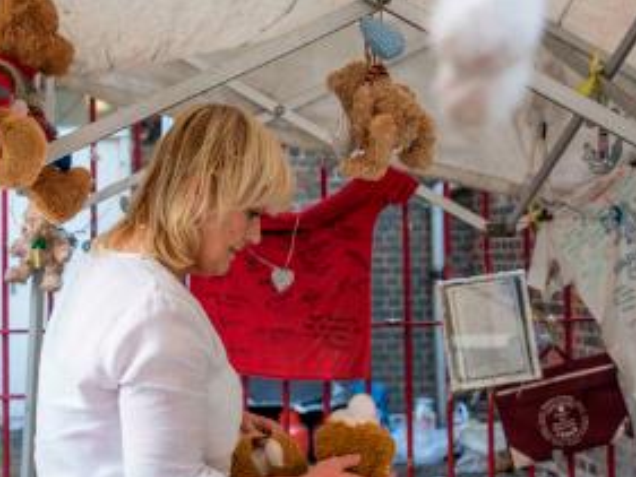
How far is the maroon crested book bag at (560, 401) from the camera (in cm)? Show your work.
Opposite edges: (502, 425), (622, 393)
Physical size ≈ 33.0 cm
Apparent size = √((622 - 502)² + (425 - 393)²) = 124 px
Focal length ≈ 1060 px
Distance = focal length · physical size / apparent size = 1060 · 33.0 / 124 = 282.1 cm
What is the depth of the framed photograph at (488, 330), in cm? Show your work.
Opposite edges: (480, 274), (496, 387)
Physical size ≈ 28.5 cm
Apparent size = √((496 - 480)² + (387 - 274)²) = 114 px
Distance = focal length · physical size / apparent size = 1060 · 28.5 / 114 = 265.0 cm
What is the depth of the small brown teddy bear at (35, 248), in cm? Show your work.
Opposite edges: (35, 208), (9, 282)
Physical size ≈ 16.7 cm
Apparent size = √((35 - 9)² + (282 - 208)²) = 78 px
Distance = focal length · physical size / apparent size = 1060 · 16.7 / 78 = 226.9 cm
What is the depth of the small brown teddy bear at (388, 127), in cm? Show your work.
Opposite edges: (370, 59), (370, 179)
Physical size ≈ 22.6 cm
Apparent size = 179 - 59 = 120 px
Distance = focal length · physical size / apparent size = 1060 · 22.6 / 120 = 199.6 cm
